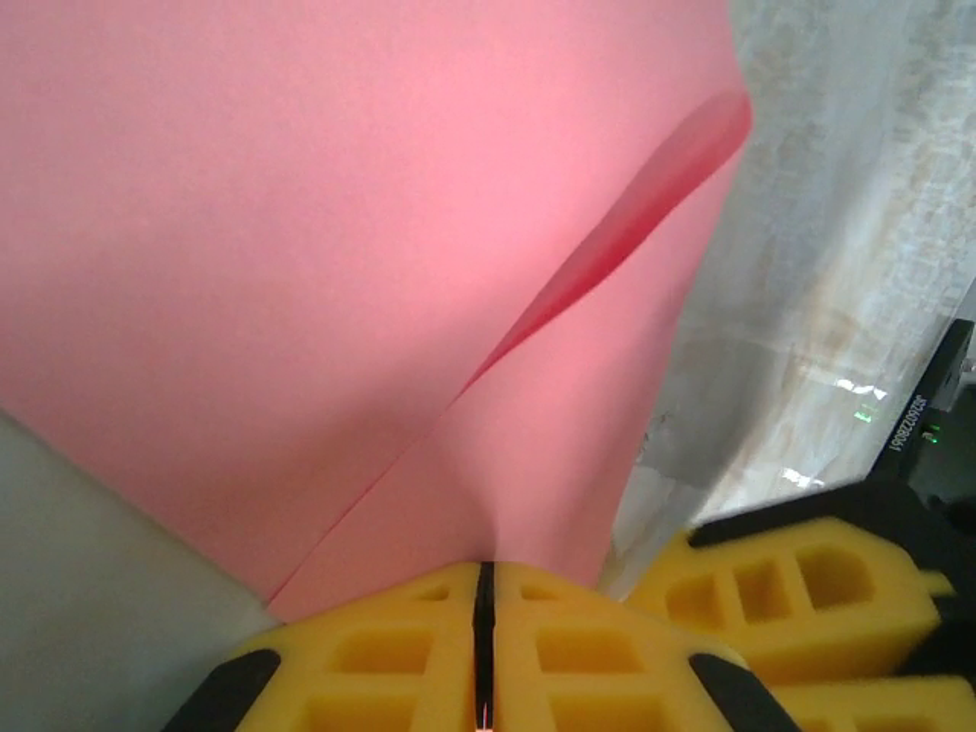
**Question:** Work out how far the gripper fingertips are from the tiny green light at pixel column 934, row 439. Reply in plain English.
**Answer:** 359 mm.

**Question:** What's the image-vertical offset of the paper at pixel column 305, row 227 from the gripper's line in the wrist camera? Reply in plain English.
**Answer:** Around 59 mm up, I think.

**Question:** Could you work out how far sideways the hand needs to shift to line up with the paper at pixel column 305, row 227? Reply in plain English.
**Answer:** Should be 17 mm left.

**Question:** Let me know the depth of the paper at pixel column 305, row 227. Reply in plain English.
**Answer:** Depth: 58 mm.

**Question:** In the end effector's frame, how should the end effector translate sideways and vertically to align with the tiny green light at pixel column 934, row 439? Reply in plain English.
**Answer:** Move the gripper 259 mm right and 113 mm down.

